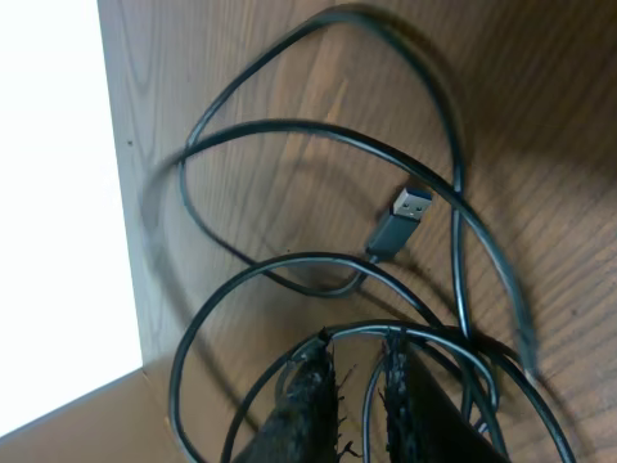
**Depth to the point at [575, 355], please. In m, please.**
Roughly 0.136 m.

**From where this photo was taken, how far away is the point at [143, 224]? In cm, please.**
Roughly 56.2 cm.

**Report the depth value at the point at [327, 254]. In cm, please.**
Roughly 23.3 cm.

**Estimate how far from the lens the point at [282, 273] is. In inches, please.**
Roughly 11.4 in.

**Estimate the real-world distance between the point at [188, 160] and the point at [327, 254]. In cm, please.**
Roughly 18.5 cm.

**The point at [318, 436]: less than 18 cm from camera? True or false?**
True.

